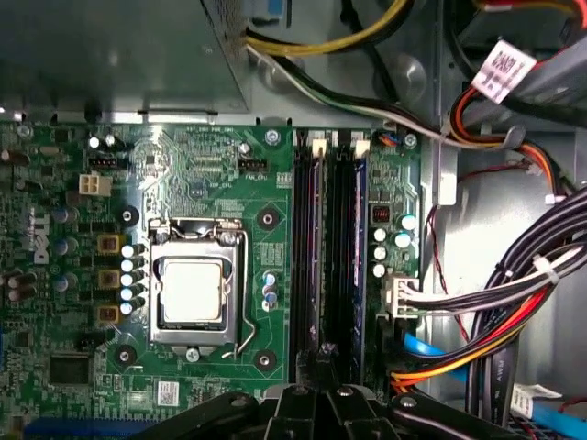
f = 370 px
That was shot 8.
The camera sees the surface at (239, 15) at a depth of 16 cm.
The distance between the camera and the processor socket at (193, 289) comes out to 19 cm.
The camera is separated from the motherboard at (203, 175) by 19 cm.
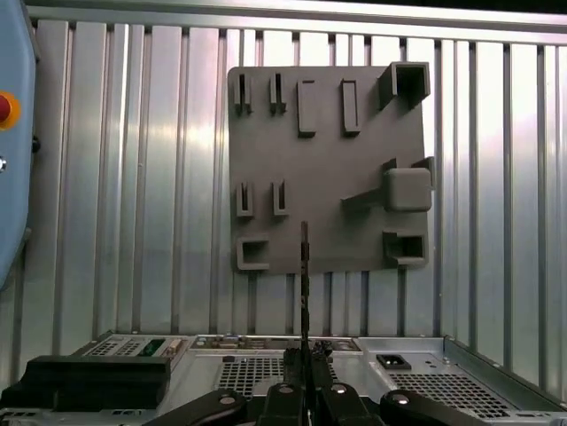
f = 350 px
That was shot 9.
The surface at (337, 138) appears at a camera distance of 37 cm.
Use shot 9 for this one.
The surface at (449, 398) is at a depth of 26 cm.
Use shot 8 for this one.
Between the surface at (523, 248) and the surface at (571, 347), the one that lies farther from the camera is the surface at (571, 347).
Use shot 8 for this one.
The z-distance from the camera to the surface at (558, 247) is 14 cm.
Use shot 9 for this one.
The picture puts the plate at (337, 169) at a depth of 37 cm.
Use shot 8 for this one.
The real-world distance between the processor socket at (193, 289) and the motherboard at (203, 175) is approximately 6 cm.
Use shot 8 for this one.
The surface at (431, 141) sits 20 cm from the camera.
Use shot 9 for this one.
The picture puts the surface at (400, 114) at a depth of 37 cm.
